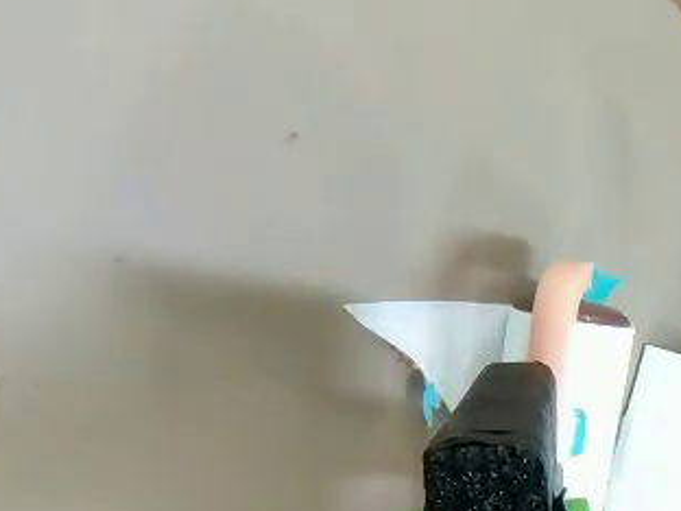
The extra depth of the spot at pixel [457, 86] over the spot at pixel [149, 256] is 2.2 in.
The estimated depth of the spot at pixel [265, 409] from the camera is 8.2 in.
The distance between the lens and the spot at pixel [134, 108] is 6.9 in.
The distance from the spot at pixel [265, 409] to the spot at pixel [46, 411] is 2.4 in.
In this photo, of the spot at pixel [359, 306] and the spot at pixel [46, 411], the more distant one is the spot at pixel [359, 306].
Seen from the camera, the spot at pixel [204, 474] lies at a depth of 7.8 in.
